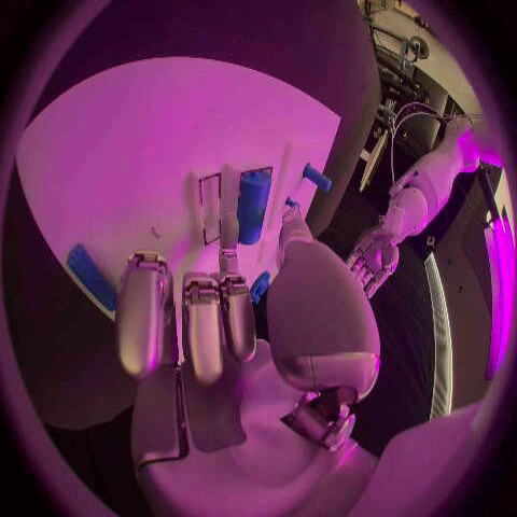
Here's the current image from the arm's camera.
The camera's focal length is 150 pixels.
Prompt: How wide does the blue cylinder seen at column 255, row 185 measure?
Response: approximately 26 mm

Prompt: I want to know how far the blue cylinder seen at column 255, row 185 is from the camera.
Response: approximately 118 mm

